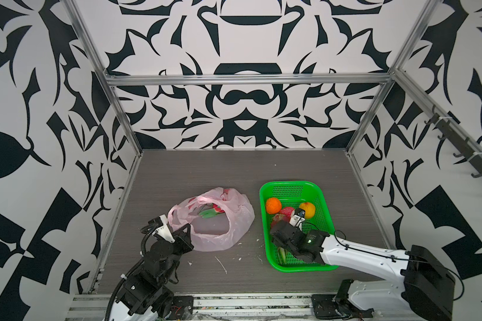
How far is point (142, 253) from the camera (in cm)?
55.6
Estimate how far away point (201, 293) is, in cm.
78.9
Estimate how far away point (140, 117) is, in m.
1.130
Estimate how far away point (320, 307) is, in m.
0.748
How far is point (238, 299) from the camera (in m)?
0.782
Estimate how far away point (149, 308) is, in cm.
62.7
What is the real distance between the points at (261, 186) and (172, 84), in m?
0.601
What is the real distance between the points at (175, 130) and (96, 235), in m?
0.609
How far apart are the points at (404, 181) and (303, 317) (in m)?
0.650
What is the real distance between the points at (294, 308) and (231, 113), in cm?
86.5
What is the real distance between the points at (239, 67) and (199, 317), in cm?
95.4
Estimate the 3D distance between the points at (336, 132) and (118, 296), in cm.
117.4
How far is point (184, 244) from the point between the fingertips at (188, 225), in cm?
10.7
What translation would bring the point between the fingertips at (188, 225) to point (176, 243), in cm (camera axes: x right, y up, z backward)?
-1.5, -3.2, 10.4
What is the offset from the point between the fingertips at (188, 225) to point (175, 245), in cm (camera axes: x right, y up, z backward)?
-1.6, -3.5, 10.8
